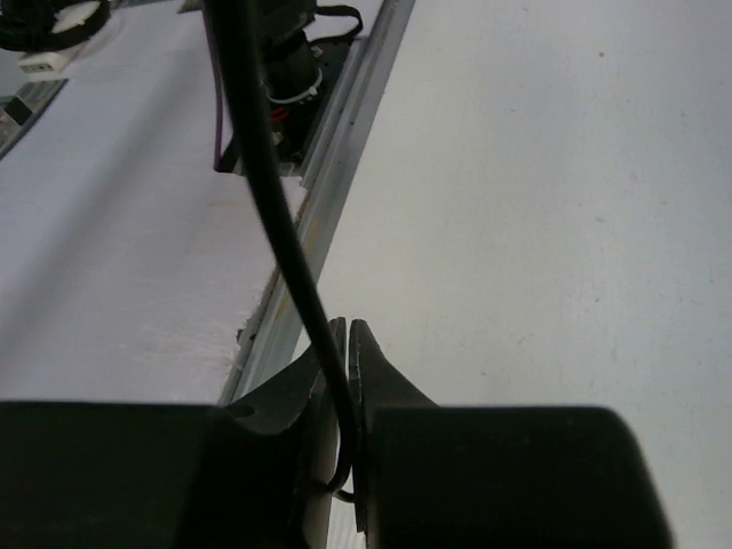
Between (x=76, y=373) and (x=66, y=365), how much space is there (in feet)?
0.052

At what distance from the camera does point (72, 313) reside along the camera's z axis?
16.12 inches

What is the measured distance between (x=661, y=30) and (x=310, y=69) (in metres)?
0.338

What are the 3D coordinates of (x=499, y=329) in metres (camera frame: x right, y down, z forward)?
(0.088, 0.032, 0.296)

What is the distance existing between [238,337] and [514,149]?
0.903 ft

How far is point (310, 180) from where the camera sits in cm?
42.8

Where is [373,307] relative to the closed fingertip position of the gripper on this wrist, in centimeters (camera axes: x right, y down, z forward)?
(1.1, 0.2, 18.1)

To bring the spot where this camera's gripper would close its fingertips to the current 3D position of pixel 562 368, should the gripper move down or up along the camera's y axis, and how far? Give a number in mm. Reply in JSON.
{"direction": "down", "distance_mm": 37}

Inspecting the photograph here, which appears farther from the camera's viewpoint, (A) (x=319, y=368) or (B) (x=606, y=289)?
(B) (x=606, y=289)

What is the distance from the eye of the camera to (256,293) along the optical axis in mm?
364

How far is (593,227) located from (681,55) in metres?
0.207

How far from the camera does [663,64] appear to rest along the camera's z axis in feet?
1.270

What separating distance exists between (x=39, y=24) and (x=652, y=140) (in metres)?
0.888

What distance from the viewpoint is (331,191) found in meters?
0.413

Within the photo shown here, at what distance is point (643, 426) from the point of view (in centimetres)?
24.4

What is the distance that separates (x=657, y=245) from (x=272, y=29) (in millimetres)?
364

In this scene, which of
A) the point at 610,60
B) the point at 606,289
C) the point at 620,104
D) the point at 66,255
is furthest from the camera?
the point at 66,255

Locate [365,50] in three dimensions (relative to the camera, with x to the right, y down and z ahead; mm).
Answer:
(-1, -278, 537)

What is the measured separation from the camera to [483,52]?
46.3 centimetres

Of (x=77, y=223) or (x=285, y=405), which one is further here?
(x=77, y=223)

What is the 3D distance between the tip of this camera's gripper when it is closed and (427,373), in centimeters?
15.6

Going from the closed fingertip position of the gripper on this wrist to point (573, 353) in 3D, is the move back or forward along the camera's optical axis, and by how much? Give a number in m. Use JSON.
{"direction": "forward", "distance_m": 0.125}

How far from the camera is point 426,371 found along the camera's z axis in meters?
0.293

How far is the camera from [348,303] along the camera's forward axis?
0.338 metres

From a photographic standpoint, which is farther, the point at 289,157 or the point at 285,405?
the point at 289,157

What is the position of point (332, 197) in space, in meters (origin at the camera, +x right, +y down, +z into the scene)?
(-0.031, -0.077, 0.408)

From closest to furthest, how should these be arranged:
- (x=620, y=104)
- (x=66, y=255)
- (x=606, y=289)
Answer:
(x=606, y=289) < (x=620, y=104) < (x=66, y=255)
